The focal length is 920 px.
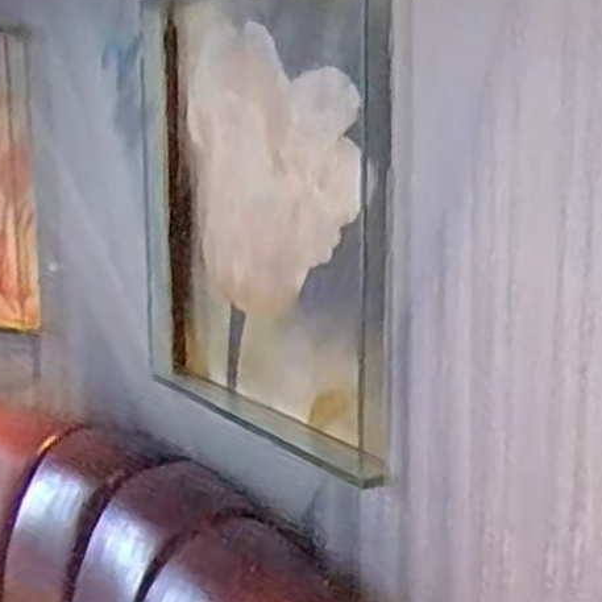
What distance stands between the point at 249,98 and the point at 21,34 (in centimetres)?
51.4

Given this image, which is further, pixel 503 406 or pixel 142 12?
pixel 142 12

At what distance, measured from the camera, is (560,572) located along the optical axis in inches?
24.29

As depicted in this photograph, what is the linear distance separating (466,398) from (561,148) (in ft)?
0.785

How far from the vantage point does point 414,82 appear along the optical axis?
0.761 metres

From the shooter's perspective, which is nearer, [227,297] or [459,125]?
[459,125]

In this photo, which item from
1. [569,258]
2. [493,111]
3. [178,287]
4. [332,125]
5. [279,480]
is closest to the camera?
[569,258]

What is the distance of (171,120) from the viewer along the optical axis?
1186mm

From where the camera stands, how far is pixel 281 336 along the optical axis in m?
1.089

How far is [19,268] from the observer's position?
1573 mm

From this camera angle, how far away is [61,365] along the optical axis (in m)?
1.573

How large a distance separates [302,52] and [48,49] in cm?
55.4

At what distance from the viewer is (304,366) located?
1044mm

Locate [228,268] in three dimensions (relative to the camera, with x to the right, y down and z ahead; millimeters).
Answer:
(-92, -42, 1176)

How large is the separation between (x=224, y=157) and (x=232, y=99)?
80 millimetres

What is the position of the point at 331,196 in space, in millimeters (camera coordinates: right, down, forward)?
(32, -108, 956)

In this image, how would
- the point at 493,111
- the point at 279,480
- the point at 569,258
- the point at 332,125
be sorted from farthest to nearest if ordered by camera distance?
the point at 279,480, the point at 332,125, the point at 493,111, the point at 569,258

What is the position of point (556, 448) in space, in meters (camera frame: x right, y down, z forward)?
(0.170, 0.098, 0.605)

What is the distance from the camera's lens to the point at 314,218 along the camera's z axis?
3.243 feet

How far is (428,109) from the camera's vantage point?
744mm

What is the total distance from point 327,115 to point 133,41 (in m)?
0.422

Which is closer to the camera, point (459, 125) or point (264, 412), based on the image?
point (459, 125)

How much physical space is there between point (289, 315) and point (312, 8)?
1.132 feet
